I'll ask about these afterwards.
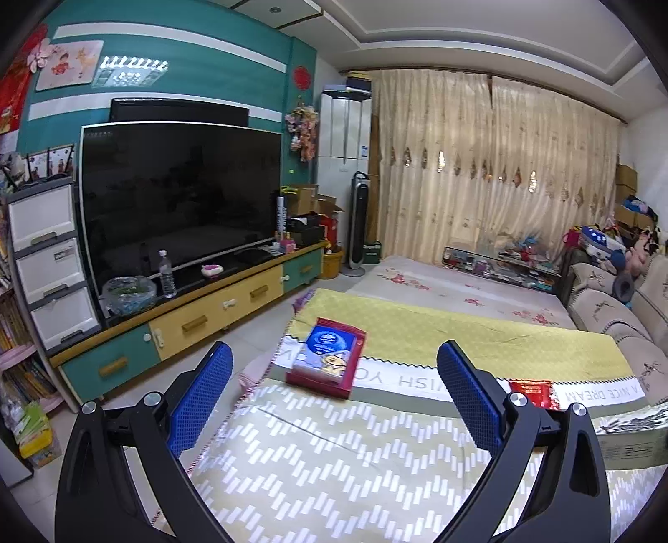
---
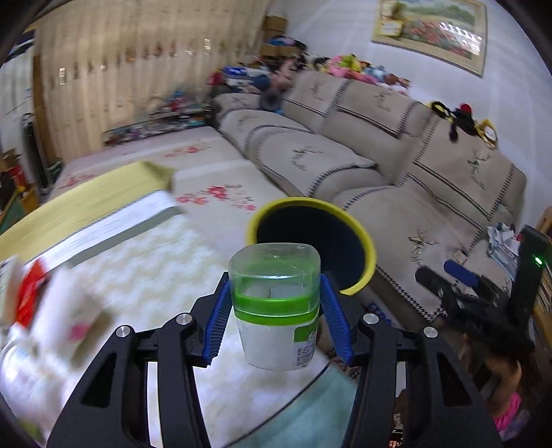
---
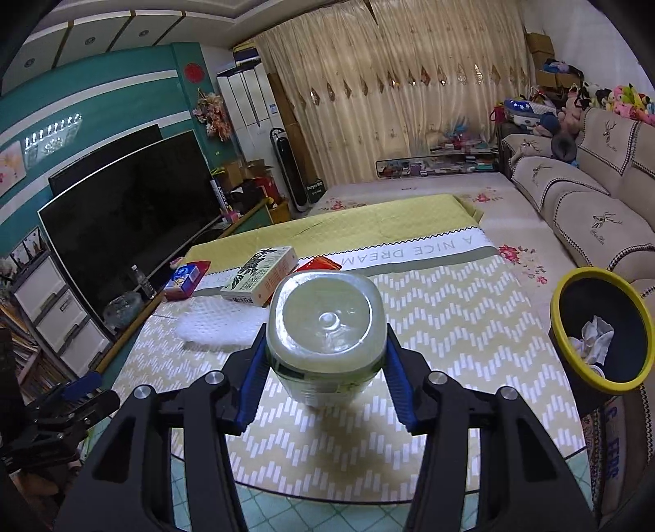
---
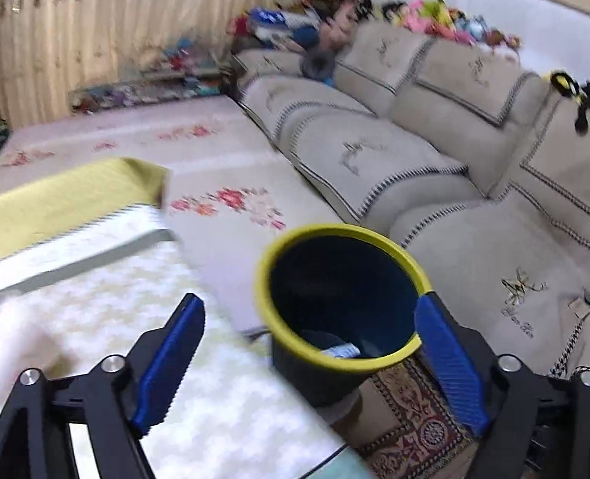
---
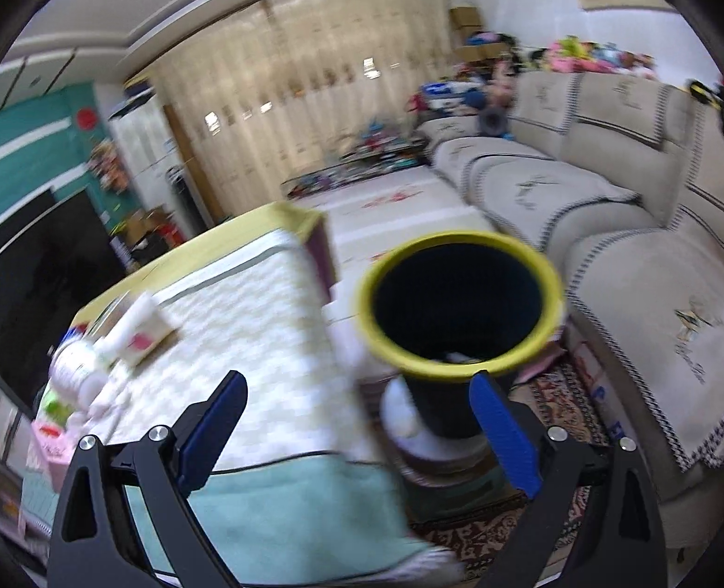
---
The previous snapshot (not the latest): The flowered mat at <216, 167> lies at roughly 5 ft from the camera.
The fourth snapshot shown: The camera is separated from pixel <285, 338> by 1 ft.
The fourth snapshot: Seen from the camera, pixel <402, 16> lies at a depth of 5 ft.
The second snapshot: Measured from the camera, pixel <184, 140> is 6 ft away.
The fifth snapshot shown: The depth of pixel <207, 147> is 8 ft.
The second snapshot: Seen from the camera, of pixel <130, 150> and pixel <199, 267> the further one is pixel <130, 150>.
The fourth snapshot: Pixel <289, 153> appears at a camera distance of 5 ft.
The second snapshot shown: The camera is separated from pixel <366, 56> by 4 ft.
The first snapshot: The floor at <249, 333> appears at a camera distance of 5 ft.
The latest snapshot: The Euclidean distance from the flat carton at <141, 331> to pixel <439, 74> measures 10 ft.
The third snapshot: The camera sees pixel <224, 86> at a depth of 7 ft.
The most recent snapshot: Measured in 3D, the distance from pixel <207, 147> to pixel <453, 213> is 8 ft.
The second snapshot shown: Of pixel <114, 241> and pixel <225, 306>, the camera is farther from pixel <114, 241>.
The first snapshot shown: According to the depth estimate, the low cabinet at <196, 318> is 4 ft from the camera.
